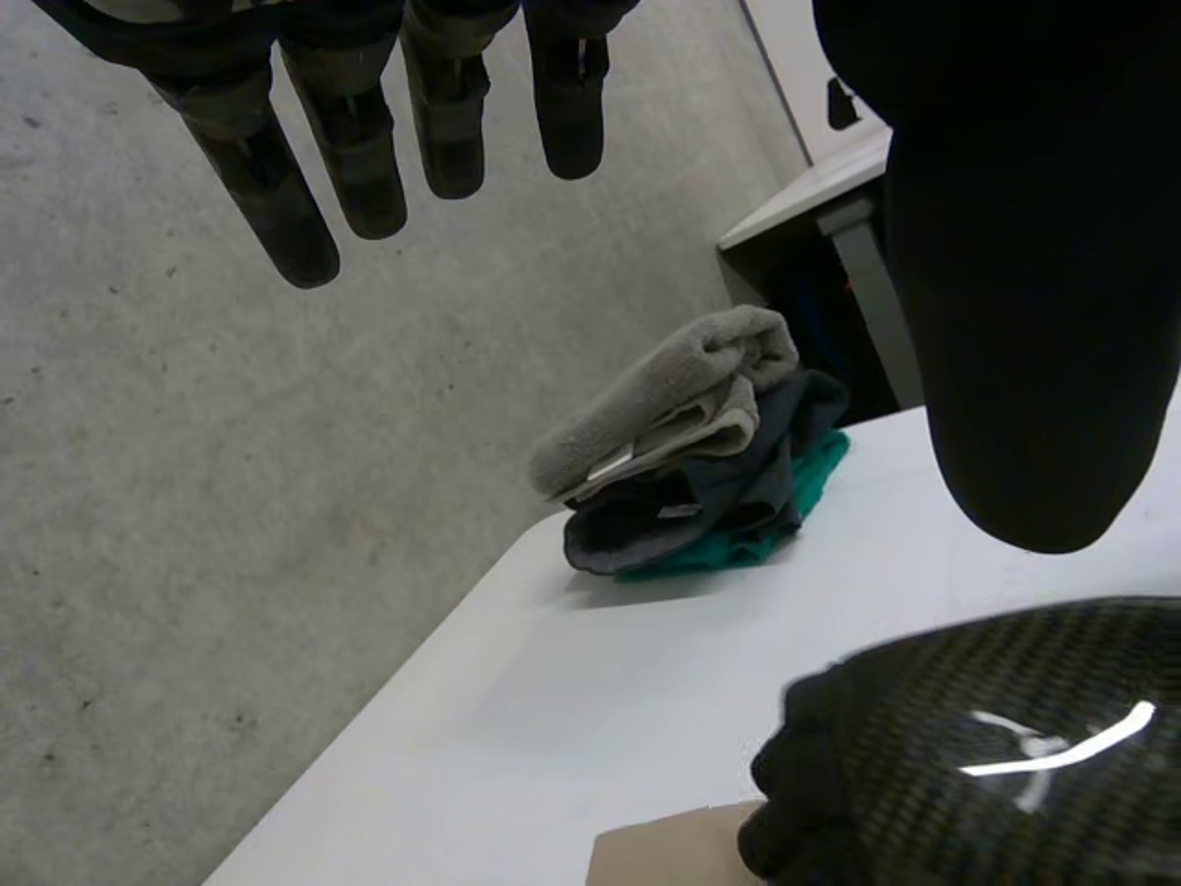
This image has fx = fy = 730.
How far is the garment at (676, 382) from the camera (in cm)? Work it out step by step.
Actual span ~ 23.7 cm
Opposite edges: (530, 460), (784, 326)
Span in the image = sqrt((784 - 530)**2 + (460 - 326)**2) = 287 px
Depth = focal length * actual span / span in the image = 730 * 23.7 / 287 = 60.3 cm
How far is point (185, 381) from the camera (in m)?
0.656
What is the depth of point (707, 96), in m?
1.933
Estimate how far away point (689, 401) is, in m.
0.525
